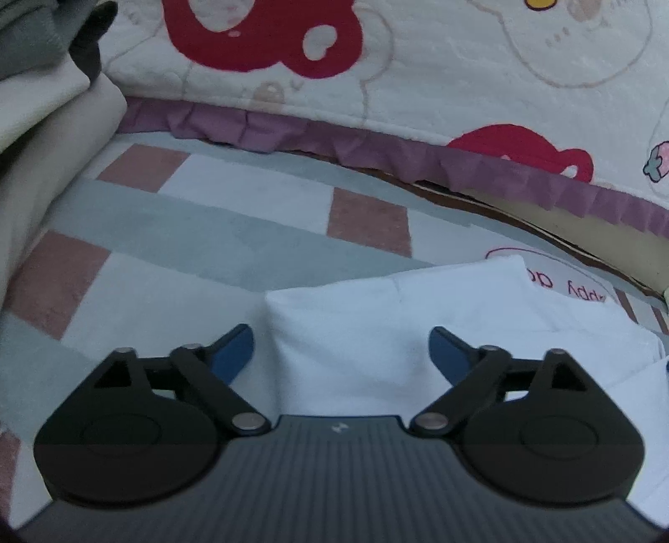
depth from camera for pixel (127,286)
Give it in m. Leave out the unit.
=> 0.153
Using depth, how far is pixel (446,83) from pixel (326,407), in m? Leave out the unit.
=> 0.281
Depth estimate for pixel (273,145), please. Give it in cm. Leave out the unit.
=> 28.4
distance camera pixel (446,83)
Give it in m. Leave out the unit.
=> 0.250
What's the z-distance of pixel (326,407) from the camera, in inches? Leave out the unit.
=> 5.1
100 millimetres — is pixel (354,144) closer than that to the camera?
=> No
